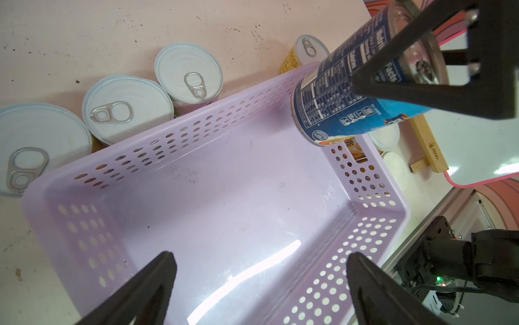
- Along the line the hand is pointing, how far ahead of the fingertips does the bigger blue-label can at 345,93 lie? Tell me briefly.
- Around 103 mm forward.
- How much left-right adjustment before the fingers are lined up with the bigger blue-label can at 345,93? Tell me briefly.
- Close to 74 mm to the right.
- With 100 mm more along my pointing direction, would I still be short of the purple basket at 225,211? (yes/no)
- yes
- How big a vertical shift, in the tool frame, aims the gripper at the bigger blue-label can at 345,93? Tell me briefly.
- Shift 65 mm up to line up.
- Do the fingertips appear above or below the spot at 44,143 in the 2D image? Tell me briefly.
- The fingertips appear below the spot at 44,143 in the 2D image.
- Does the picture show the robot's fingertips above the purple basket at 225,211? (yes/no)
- No.
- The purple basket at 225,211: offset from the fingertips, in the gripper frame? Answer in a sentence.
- Move 48 mm to the left, 82 mm down and 128 mm forward.
